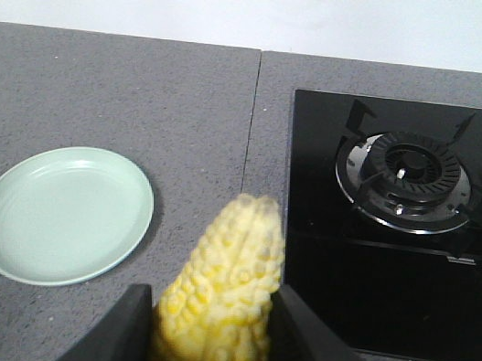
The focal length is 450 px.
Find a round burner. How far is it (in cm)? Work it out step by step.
Position in the image: (403, 178)
Edges: (335, 172), (470, 191)
Apparent size = sqrt((470 - 335)^2 + (191 - 172)^2) = 136 px
Actual size ≈ 16.5 cm
Depth = focal length * actual size / apparent size = 450 * 16.5 / 136 = 54.6 cm
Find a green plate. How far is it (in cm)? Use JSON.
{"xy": [63, 217], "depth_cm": 54.2}
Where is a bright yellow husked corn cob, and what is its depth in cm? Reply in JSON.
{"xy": [208, 360], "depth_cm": 10.0}
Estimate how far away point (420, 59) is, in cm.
75.9
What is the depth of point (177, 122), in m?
0.664
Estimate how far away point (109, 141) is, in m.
0.635
